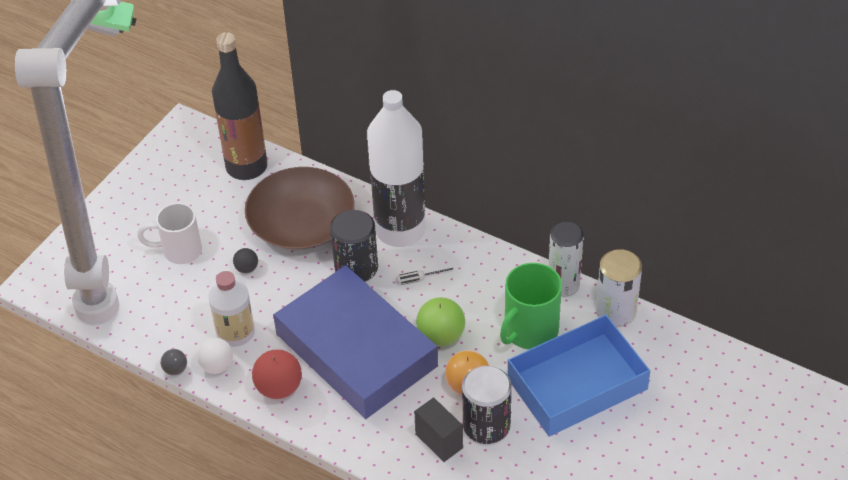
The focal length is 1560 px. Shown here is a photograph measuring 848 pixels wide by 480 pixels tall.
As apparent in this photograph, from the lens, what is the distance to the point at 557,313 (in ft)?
8.12

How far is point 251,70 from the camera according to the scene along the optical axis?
163.78 inches

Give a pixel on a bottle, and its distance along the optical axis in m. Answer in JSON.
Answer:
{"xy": [397, 173], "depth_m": 2.522}

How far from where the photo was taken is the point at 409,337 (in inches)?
97.08

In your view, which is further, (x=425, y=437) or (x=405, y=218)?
(x=405, y=218)

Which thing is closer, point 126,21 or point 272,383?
point 272,383

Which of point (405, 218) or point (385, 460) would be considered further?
point (405, 218)

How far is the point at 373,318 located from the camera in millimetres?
2493

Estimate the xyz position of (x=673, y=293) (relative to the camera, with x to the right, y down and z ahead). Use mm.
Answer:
(495, 106, 3106)

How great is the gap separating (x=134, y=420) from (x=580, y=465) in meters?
1.38

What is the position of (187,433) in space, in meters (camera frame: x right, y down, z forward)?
(-0.515, 0.422, 3.410)

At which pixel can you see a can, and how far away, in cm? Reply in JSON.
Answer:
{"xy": [486, 404], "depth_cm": 231.4}

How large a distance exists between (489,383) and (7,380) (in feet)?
5.16

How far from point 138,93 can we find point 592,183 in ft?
5.14

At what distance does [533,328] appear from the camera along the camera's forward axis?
2.47 m

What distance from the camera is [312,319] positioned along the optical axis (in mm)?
2495

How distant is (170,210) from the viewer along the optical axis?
2.63m

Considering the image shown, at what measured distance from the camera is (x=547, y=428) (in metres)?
2.39

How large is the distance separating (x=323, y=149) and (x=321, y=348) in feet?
3.34
